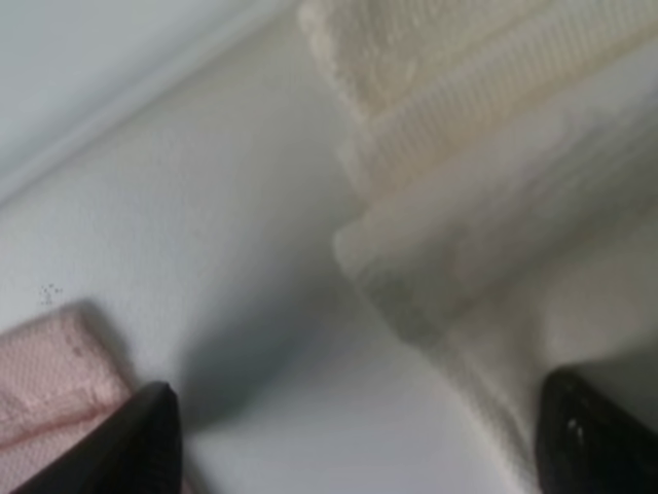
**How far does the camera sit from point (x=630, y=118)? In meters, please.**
Roughly 0.106 m.

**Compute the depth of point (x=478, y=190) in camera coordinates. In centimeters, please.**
11.2 cm, roughly.

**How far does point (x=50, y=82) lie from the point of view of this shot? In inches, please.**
4.2 in or so.

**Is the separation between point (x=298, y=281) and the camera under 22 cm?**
yes

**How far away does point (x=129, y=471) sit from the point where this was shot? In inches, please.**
It's roughly 3.5 in from the lens.

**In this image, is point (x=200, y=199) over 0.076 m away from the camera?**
yes

